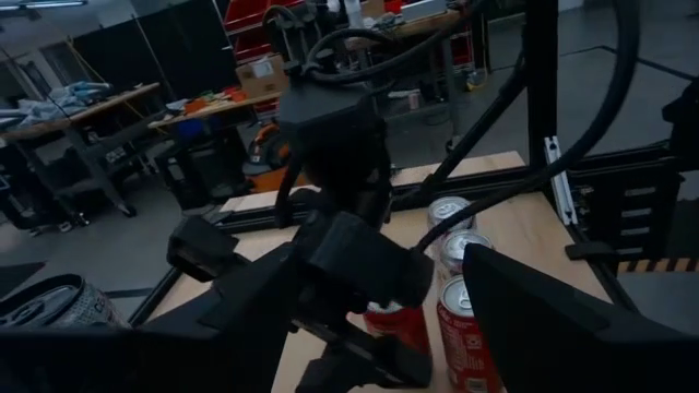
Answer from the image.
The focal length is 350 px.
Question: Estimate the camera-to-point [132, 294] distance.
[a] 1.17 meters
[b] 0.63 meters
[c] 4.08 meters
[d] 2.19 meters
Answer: d

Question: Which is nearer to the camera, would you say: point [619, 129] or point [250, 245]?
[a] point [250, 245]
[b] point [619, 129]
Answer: a

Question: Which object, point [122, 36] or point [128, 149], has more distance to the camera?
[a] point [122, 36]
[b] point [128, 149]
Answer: a

